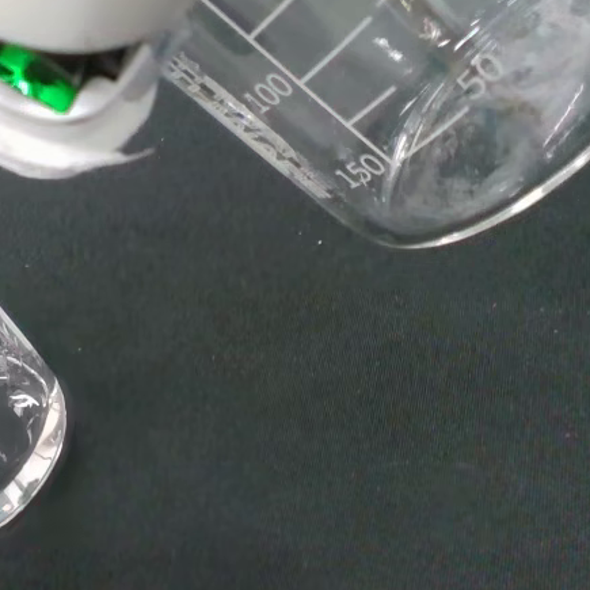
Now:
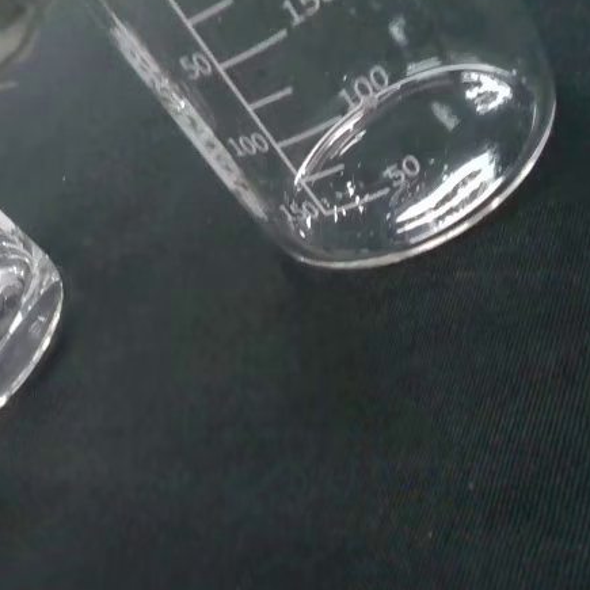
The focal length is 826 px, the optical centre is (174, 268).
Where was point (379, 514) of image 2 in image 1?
out of view
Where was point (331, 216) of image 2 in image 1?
moved
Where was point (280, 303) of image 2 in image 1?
[302, 460]
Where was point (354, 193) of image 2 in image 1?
moved
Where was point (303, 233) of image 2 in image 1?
moved
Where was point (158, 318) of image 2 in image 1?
[179, 451]
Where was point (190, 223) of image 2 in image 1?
[192, 355]
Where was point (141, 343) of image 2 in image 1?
[167, 475]
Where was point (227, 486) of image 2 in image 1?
out of view
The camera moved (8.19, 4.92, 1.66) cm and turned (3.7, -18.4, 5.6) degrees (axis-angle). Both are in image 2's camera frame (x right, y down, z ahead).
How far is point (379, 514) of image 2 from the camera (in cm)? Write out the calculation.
Match in image 1: out of view, so can't triangulate
Depth ≈ 12.7 cm
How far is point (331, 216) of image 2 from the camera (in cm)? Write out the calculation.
Match in image 1: it moved, so can't triangulate
Depth ≈ 15.9 cm
